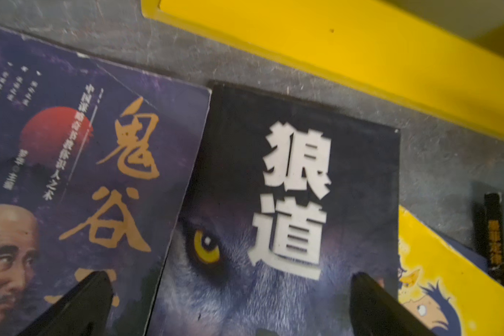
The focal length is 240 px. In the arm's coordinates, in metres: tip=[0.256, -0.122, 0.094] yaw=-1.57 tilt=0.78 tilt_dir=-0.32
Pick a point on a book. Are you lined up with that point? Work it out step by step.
Book: at (35, 190)
Spot straight below the gripper: (195, 262)
Gap right in the picture ≈ -0.092 m
Gap up in the picture ≈ 0.039 m
Picture right, in the arm's axes = (cos(yaw), sin(yaw)) = (cos(-1.57), sin(-1.57)) = (0.001, -1.000)
Picture up, in the arm's axes = (-sin(yaw), cos(yaw)) = (1.000, 0.001)
Move = gap right × picture right + gap up × picture up = -0.092 × (0.001, -1.000) + 0.039 × (1.000, 0.001) = (0.039, 0.092) m
Goal = tip + move = (0.256, -0.122) + (0.039, 0.092) = (0.295, -0.030) m
Length of the move = √(0.039² + 0.092²) = 0.100 m
Lined up (within 0.02 m)? 0.100 ≥ 0.02, so no
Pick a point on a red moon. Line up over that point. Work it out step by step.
Red moon: at (44, 134)
Spot straight below the gripper: (195, 262)
Gap right in the picture ≈ -0.091 m
Gap up in the picture ≈ 0.070 m
Picture right, in the arm's axes = (cos(yaw), sin(yaw)) = (cos(-1.57), sin(-1.57)) = (0.001, -1.000)
Picture up, in the arm's axes = (-sin(yaw), cos(yaw)) = (1.000, 0.001)
Move = gap right × picture right + gap up × picture up = -0.091 × (0.001, -1.000) + 0.070 × (1.000, 0.001) = (0.070, 0.091) m
Goal = tip + move = (0.256, -0.122) + (0.070, 0.091) = (0.326, -0.031) m
Length of the move = √(0.070² + 0.091²) = 0.115 m
Lined up already (within 0.02 m)? 0.115 ≥ 0.02, so no
